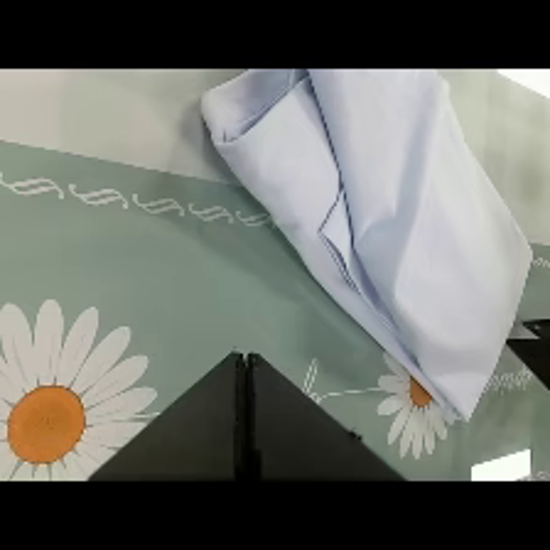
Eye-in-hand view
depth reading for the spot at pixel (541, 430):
600 mm
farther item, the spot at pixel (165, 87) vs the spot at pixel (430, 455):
The spot at pixel (430, 455)
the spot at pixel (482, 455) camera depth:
529 mm
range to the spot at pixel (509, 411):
559 mm
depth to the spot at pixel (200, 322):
334 mm
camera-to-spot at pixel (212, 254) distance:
339 mm
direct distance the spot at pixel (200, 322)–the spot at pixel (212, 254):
40 mm
